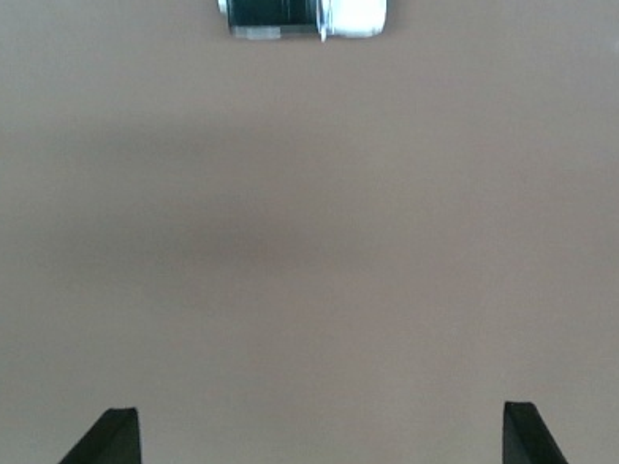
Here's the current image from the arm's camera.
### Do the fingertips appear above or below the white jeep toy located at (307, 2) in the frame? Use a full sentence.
The fingertips appear below the white jeep toy located at (307, 2) in the frame.

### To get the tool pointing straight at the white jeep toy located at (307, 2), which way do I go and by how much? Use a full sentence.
Centering the claw on the white jeep toy located at (307, 2) means moving it 35 mm to the left and 177 mm up.

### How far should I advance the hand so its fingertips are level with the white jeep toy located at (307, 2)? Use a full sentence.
The white jeep toy located at (307, 2) lies ahead of the gripper tips, along the gripper axis, by 337 mm.

